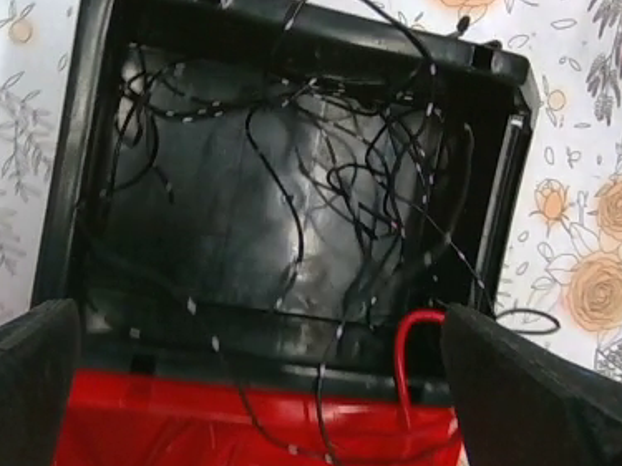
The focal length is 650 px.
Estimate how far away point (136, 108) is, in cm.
25.8
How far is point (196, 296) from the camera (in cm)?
27.0
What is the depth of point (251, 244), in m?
0.27
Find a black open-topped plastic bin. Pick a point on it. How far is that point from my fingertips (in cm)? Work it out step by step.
Where the fingertips would meet: at (259, 320), depth ≈ 14.9 cm
Black open-topped plastic bin: at (206, 228), depth ≈ 26.9 cm
Ahead = object depth − fingertip depth = 26.9 − 14.9 = 12.0 cm
Right of the fingertips ≈ -2.3 cm
Down from the fingertips ≈ -2.4 cm
Straight-line distance = √(ahead² + right² + down²) = √(12.0² + (-2.3)² + (-2.4)²) = 12.5 cm
